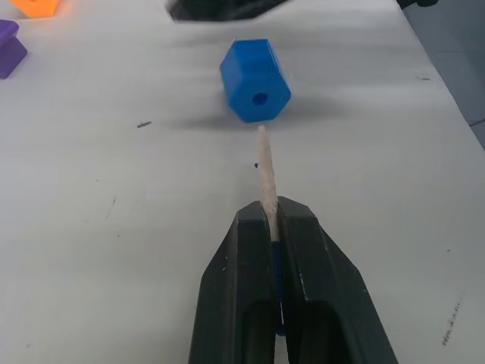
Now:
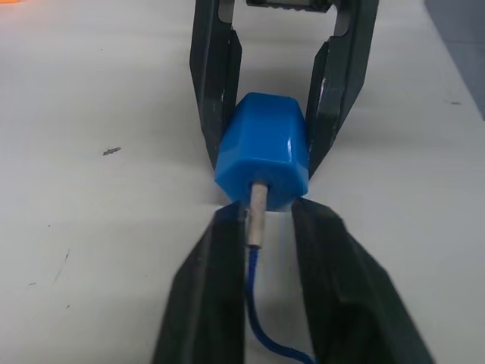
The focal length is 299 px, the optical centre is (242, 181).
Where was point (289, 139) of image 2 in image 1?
moved
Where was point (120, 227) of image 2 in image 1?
[156, 179]
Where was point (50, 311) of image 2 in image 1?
[104, 239]
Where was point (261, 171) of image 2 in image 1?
moved
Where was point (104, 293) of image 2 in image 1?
[147, 224]
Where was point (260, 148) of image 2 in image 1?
moved
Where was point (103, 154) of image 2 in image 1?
[137, 127]
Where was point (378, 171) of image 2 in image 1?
[362, 131]
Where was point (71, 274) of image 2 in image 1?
[119, 213]
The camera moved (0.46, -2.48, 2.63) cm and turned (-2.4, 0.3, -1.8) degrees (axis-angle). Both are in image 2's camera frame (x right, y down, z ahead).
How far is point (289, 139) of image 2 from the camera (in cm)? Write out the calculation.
Match in image 1: it moved, so can't triangulate
Depth by eye ≈ 9.3 cm
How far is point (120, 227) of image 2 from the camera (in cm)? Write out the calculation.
Match in image 1: (156, 179)
Lens distortion: small
With the camera's turn undone = (156, 179) rotated by (2.4, -0.3, 1.8) degrees = (154, 164)
Shift in y = 164 − 227 = -63 px
Pixels from centre = 164 − 181 = -17 px
Depth = (focal length × move down − pixels from centre × move ahead) ÷ shift = (299 × (-2.48) − (-17) × 2.63) ÷ (-63) = (-741.52 − (-44.71)) ÷ (-63) = -696.81 ÷ (-63) = 11.1 cm
